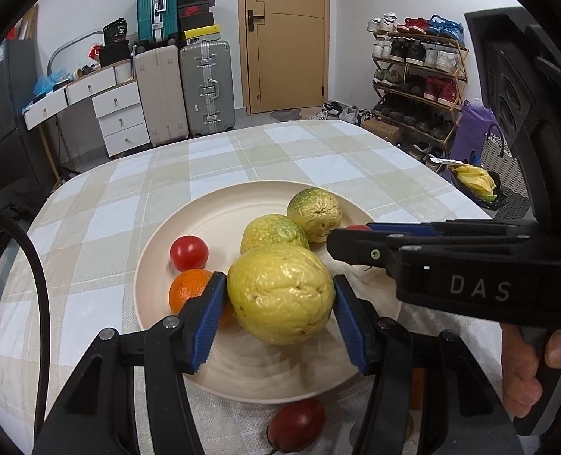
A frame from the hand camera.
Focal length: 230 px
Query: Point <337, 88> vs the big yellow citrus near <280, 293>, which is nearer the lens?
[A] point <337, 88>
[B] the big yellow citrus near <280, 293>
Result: [B] the big yellow citrus near <280, 293>
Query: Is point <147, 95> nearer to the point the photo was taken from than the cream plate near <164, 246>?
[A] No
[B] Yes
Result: [A] No
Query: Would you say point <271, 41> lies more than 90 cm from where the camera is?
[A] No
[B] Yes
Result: [B] Yes
